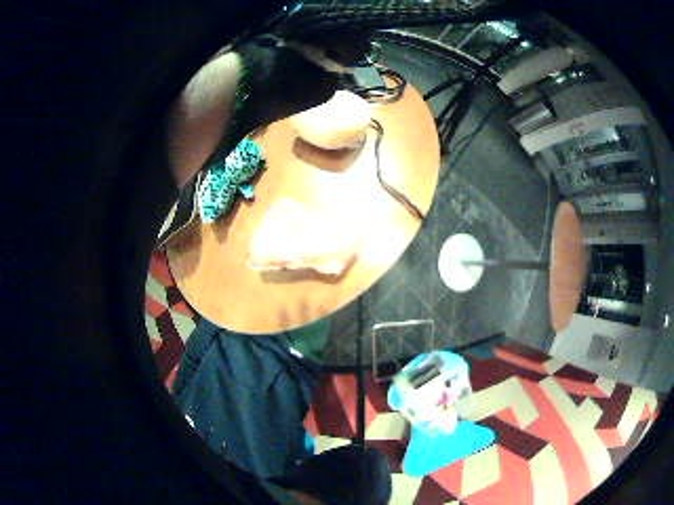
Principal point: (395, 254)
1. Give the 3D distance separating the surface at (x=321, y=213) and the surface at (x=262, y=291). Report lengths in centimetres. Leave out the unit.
17.6
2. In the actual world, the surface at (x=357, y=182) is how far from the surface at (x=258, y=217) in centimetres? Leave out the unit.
19.5
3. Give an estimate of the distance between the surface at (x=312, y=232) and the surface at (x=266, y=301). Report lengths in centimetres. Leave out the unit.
15.1
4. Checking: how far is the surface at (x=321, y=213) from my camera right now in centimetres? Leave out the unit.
27.2
